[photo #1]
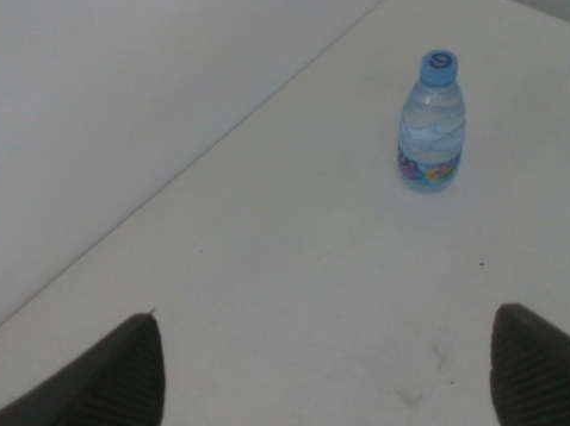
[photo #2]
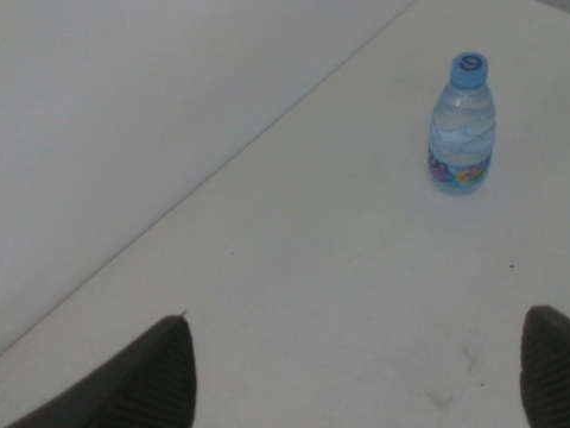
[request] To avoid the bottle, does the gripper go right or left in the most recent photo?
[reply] left
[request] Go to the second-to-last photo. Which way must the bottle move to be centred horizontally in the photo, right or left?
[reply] left
